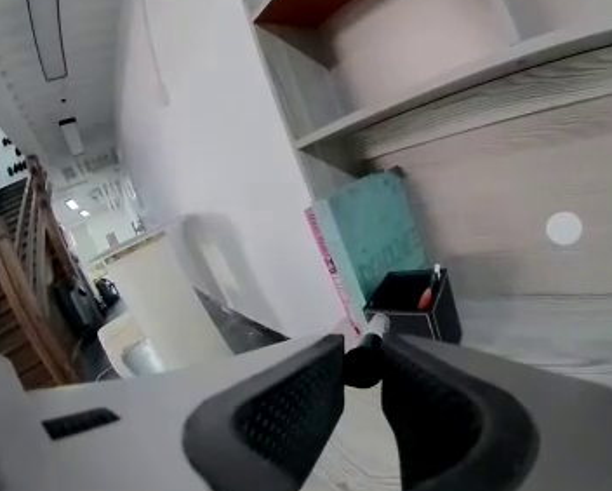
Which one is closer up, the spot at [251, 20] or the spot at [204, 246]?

The spot at [251, 20] sits closer.

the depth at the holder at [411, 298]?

Somewhere near 33.2 cm.

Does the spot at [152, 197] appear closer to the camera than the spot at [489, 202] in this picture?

no

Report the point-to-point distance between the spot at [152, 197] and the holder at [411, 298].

It's about 286.0 cm.

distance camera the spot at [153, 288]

The camera is 106.2 cm from the spot at [153, 288].

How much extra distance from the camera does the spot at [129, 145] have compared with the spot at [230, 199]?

The spot at [129, 145] is 165.6 cm farther back.

